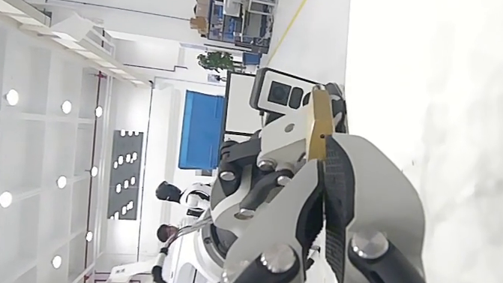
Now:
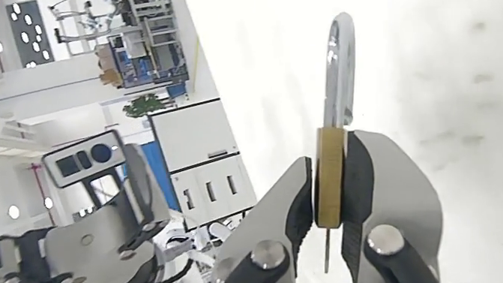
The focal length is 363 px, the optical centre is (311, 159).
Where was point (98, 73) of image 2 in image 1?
[190, 16]
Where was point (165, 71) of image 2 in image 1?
[249, 38]
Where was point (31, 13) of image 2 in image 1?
out of view
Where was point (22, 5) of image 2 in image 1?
out of view
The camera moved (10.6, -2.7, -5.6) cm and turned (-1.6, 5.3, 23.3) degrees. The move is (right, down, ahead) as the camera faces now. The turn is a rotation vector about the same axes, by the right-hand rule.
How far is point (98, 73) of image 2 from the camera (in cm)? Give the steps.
In image 1: (190, 16)
Lens distortion: too large to triangulate
Estimated depth: about 491.2 cm
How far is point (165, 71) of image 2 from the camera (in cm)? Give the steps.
In image 1: (249, 38)
Lens distortion: small
Corrected for the turn = (249, 38) rotated by (1.6, -5.3, -23.3) degrees = (167, 66)
Parallax in y = 66 - 71 = -5 px, too small to triangulate
Estimated depth: about 533.8 cm
